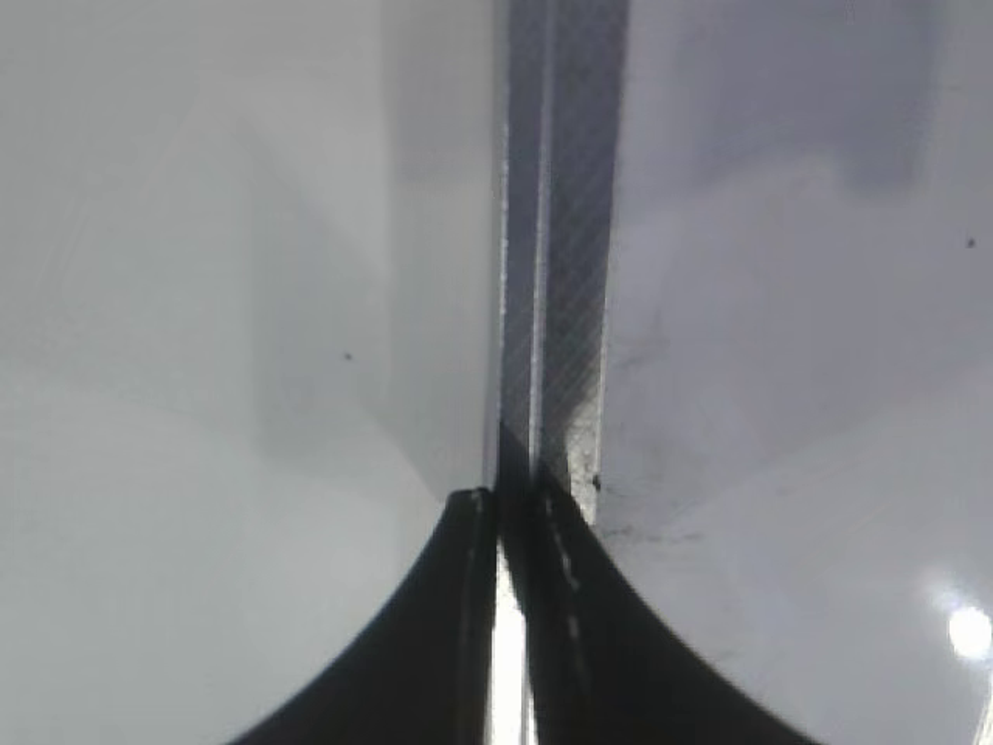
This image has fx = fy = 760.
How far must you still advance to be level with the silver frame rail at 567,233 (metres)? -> 0.009 m or so.
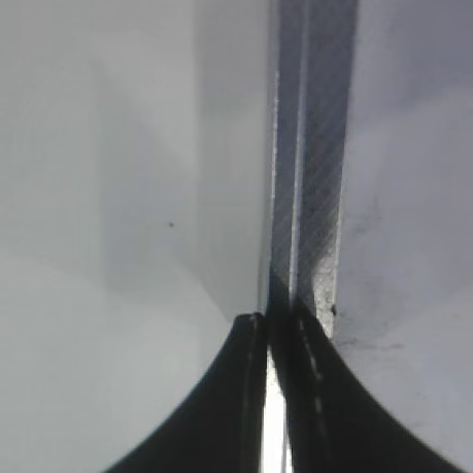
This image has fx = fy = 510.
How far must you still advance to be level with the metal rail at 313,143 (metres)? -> 0.009 m or so.
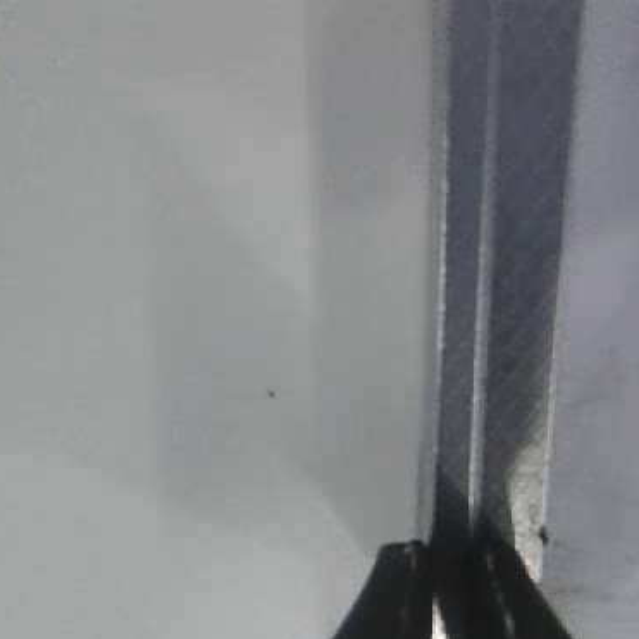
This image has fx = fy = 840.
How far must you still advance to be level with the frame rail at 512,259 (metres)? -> 0.009 m or so.
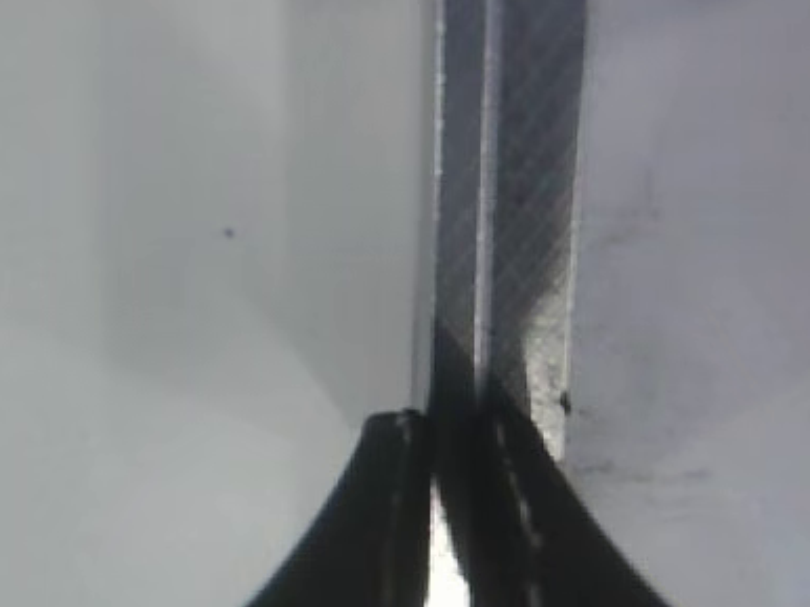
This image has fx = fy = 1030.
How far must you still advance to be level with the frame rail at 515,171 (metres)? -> 0.009 m or so.
